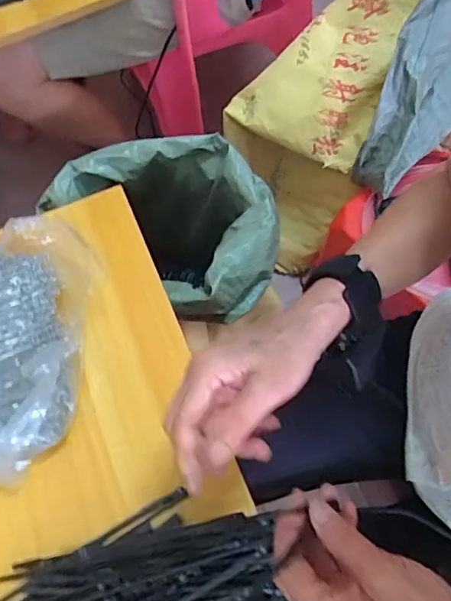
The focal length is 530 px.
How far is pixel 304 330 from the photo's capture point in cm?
34.6

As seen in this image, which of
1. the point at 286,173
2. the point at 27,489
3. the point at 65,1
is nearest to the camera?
the point at 27,489

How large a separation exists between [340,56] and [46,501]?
2.317 ft

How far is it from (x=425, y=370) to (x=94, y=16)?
26.34 inches

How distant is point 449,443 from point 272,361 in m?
0.19

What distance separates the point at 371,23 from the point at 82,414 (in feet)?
2.25

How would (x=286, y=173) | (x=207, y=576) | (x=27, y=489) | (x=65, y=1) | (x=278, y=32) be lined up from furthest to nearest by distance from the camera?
(x=278, y=32)
(x=286, y=173)
(x=65, y=1)
(x=27, y=489)
(x=207, y=576)

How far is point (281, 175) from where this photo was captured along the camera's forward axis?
92.9cm

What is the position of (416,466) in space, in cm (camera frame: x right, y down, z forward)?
(17.4, 15.0, 48.9)

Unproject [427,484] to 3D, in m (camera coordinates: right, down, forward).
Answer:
(0.179, 0.161, 0.475)

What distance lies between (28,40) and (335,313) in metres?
0.65

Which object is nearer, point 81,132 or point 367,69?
point 367,69

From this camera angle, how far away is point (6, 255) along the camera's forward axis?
0.53m

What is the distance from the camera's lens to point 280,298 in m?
1.03

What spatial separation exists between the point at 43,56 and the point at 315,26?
1.372 feet

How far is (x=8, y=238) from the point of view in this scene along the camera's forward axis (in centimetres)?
53.1

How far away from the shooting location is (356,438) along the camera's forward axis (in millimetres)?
498

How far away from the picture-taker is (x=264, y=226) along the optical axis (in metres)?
0.72

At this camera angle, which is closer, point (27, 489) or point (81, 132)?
point (27, 489)

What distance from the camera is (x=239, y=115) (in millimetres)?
842

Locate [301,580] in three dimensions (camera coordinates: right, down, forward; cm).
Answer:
(4.3, 15.5, 30.6)

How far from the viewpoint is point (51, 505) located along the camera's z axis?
0.45m
